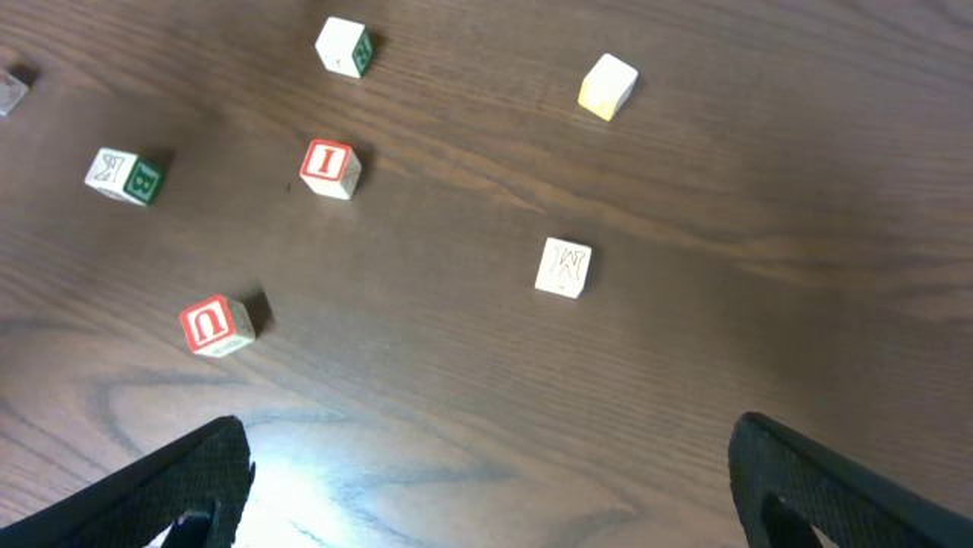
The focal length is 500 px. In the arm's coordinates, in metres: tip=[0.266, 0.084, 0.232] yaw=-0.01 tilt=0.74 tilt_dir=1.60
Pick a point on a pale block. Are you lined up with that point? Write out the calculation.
Pale block: pixel (566, 259)
Spot straight below the gripper: (495, 436)
Gap right in the image: about 0.048 m
Gap up in the image: about 0.111 m
Image right, in the arm's axes = (cos(yaw), sin(yaw)) = (cos(-0.01), sin(-0.01)) = (1.000, -0.010)
Image up, in the arm's axes = (-sin(yaw), cos(yaw)) = (0.010, 1.000)
Move = gap right * image right + gap up * image up = 0.048 * (1.000, -0.010) + 0.111 * (0.010, 1.000) = (0.049, 0.111) m
New position = tip + move = (0.266, 0.084) + (0.049, 0.111) = (0.315, 0.195) m
Distance to move = sqrt(0.049^2 + 0.111^2) = 0.121 m
Lined up (within 0.02 m)? 0.121 >= 0.02, so no
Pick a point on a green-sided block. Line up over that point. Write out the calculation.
Green-sided block: pixel (143, 183)
Spot straight below the gripper: (495, 436)
Gap right in the image: about -0.263 m
Gap up in the image: about 0.177 m
Image right, in the arm's axes = (cos(yaw), sin(yaw)) = (cos(-0.01), sin(-0.01)) = (1.000, -0.010)
Image up, in the arm's axes = (-sin(yaw), cos(yaw)) = (0.010, 1.000)
Move = gap right * image right + gap up * image up = -0.263 * (1.000, -0.010) + 0.177 * (0.010, 1.000) = (-0.261, 0.180) m
New position = tip + move = (0.266, 0.084) + (-0.261, 0.180) = (0.005, 0.264) m
Distance to move = sqrt((-0.261)^2 + 0.180^2) = 0.317 m
Lined up to begin with (within 0.02 m)? 0.317 >= 0.02, so no
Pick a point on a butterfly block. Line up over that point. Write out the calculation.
Butterfly block: pixel (218, 326)
Spot straight below the gripper: (495, 436)
Gap right in the image: about -0.180 m
Gap up in the image: about 0.067 m
Image right, in the arm's axes = (cos(yaw), sin(yaw)) = (cos(-0.01), sin(-0.01)) = (1.000, -0.010)
Image up, in the arm's axes = (-sin(yaw), cos(yaw)) = (0.010, 1.000)
Move = gap right * image right + gap up * image up = -0.180 * (1.000, -0.010) + 0.067 * (0.010, 1.000) = (-0.179, 0.069) m
New position = tip + move = (0.266, 0.084) + (-0.179, 0.069) = (0.087, 0.153) m
Distance to move = sqrt((-0.179)^2 + 0.069^2) = 0.192 m
Lined up to begin with (within 0.02 m)? 0.192 >= 0.02, so no
